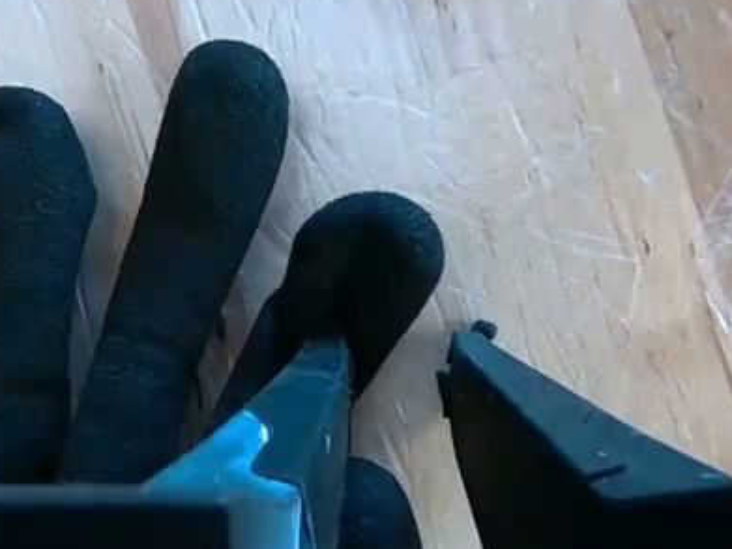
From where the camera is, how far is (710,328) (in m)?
0.11

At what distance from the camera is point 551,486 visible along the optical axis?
6.5cm

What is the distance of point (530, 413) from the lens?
0.242 feet

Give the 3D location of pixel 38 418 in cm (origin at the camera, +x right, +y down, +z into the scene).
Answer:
(-5.3, 2.3, 9.6)

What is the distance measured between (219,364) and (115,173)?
41mm

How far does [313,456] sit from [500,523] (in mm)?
31

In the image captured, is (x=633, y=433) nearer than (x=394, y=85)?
Yes

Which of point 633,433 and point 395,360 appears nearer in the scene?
point 633,433

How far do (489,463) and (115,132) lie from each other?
3.45 inches

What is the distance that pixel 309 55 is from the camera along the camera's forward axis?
111mm

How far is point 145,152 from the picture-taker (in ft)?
0.37

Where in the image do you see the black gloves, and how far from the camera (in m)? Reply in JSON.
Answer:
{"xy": [29, 270], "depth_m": 0.094}

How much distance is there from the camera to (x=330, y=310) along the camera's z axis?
0.10m

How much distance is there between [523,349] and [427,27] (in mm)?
61

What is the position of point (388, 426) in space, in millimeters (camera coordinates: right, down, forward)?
(4, 28, 112)

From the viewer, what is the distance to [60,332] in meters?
0.10

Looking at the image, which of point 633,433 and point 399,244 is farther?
point 399,244

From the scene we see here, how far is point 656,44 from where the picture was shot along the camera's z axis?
4.27 inches
